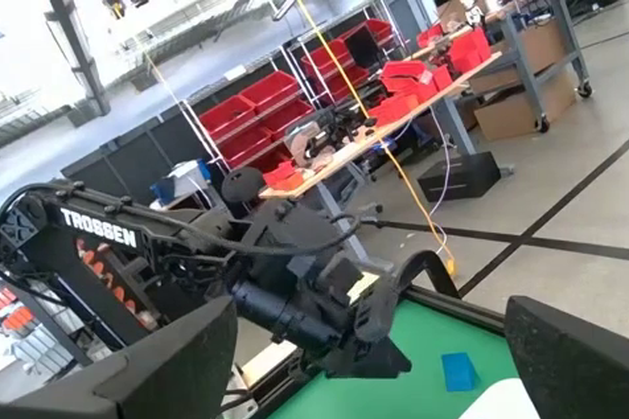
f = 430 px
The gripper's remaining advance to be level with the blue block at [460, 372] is 291mm.
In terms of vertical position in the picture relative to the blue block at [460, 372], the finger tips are further up.
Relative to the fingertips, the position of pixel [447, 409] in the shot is lower.
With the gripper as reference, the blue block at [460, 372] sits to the right.
